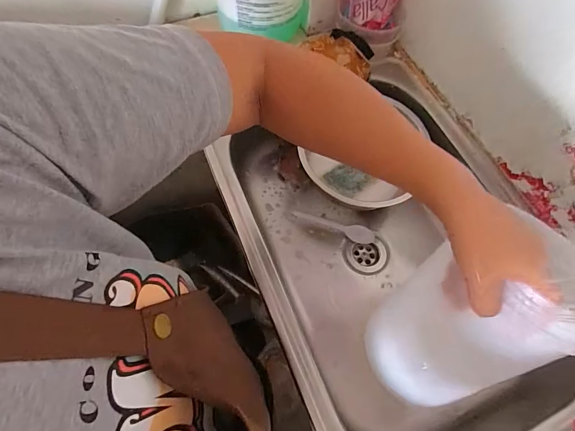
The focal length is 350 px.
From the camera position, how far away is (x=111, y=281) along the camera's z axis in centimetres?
20.0

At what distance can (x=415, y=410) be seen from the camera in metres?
0.490

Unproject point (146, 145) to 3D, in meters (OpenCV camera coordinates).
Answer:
(-0.086, -0.043, 0.209)

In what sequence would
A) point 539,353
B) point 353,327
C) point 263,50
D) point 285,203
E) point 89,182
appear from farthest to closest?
point 285,203 → point 353,327 → point 539,353 → point 263,50 → point 89,182

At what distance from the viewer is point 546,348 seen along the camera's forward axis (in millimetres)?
309

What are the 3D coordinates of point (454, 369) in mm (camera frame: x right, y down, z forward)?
(174, 160, 368)

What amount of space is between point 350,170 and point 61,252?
506 mm

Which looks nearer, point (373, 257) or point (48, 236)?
point (48, 236)

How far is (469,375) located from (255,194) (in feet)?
1.361

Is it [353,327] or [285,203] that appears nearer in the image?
[353,327]

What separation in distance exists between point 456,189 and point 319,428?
0.301 meters

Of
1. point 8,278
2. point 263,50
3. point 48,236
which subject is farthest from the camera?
point 263,50

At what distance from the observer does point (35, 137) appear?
0.512ft

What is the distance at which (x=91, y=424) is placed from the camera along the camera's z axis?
0.570 ft

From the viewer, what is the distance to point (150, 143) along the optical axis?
211 mm

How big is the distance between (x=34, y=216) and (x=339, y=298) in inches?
18.68

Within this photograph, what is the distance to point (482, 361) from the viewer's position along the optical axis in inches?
13.66

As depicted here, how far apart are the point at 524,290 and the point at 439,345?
110 millimetres

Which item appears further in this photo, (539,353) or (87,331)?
(539,353)

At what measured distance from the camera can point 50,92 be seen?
0.163 metres

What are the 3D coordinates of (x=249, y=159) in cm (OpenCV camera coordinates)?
(-7.0, -10.5, 63.7)

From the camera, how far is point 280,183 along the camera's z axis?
637 millimetres

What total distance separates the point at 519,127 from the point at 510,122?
0.089 ft
